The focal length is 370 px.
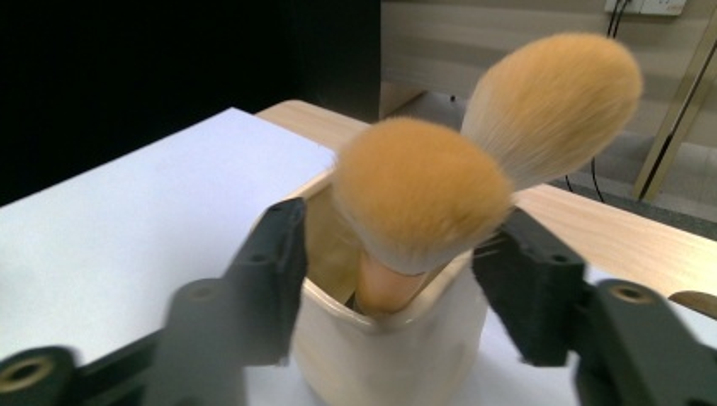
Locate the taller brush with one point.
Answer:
[556,102]

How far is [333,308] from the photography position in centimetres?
11.5

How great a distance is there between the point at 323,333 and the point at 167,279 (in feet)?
0.654

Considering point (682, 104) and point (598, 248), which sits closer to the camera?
point (598, 248)

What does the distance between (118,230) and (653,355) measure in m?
0.383

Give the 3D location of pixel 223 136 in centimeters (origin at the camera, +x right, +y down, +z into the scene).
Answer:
(-16.9, -8.3, 46.0)

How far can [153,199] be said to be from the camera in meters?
0.366

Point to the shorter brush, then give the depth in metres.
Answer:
(420, 194), 0.057 metres

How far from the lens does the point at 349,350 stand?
4.81 inches

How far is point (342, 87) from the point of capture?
3.945 feet

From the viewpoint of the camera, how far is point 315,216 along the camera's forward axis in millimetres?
176

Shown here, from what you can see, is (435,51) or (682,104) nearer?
(682,104)

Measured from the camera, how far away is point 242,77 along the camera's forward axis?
0.989 meters

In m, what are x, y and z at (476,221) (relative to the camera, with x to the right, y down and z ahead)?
(0.017, 0.003, 0.052)

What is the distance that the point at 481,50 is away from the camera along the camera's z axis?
1.297 metres

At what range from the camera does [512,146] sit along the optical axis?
0.104 metres

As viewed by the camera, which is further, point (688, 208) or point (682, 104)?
point (688, 208)
